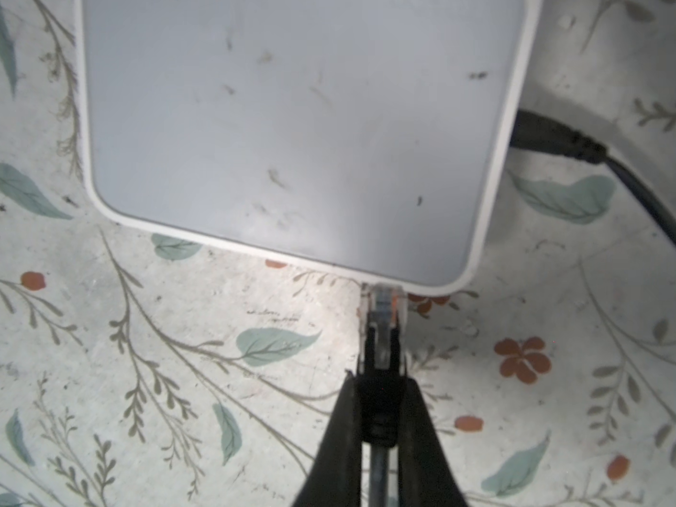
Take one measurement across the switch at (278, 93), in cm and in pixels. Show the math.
Real span ≈ 10.8 cm
Opposite edges: (77, 63), (512, 128)
Span in the image = √((512 − 77)² + (128 − 63)²) = 440 px
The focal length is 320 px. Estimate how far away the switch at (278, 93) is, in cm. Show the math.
Depth = focal length × real span ÷ span in the image = 320 × 10.8 ÷ 440 = 7.9 cm
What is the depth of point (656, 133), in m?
0.084
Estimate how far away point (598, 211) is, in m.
0.090
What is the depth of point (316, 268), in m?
0.082
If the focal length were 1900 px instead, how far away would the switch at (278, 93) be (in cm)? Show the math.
Depth = focal length × real span ÷ span in the image = 1900 × 10.8 ÷ 440 = 46.6 cm
